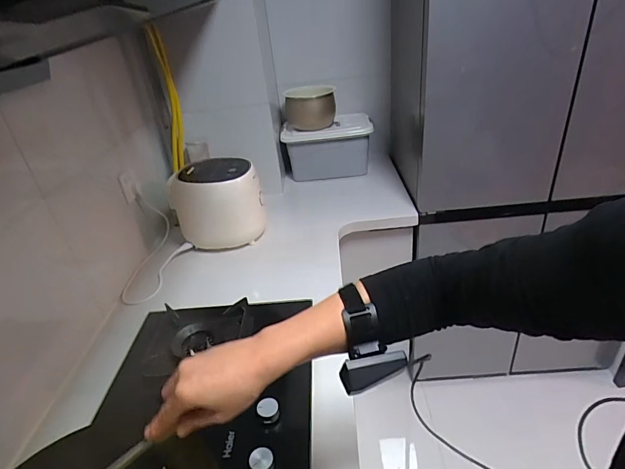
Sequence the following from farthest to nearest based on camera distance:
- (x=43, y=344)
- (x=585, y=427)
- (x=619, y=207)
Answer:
(x=43, y=344), (x=585, y=427), (x=619, y=207)

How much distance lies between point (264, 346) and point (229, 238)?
0.895m

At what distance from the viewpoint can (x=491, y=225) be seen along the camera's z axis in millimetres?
1395

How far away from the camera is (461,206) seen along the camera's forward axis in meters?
1.356

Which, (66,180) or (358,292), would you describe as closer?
(358,292)

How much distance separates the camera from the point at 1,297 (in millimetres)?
981

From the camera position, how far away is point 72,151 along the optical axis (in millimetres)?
1347

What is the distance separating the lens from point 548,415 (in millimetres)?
1663

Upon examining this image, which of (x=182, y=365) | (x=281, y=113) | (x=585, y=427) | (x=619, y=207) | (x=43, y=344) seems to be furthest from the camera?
(x=281, y=113)

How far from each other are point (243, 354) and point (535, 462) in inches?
65.97

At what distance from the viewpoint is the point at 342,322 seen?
41.7cm

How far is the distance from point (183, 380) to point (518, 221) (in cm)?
132.1

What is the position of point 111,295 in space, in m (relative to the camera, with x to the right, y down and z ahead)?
(-0.559, 0.170, 1.088)

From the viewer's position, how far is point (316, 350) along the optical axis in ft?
1.348

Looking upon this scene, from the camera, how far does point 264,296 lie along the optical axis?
1.427m

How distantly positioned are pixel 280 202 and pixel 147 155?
0.497 m

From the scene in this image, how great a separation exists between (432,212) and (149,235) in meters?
1.006

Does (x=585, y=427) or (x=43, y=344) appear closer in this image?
(x=585, y=427)

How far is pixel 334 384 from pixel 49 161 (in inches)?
50.19

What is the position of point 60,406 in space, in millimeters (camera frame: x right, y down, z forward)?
(-685, 467, 1061)

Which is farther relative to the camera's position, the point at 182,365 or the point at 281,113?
the point at 281,113

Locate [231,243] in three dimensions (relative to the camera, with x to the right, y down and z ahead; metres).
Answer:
(-0.268, 0.029, 1.290)

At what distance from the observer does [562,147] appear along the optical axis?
123.7 centimetres
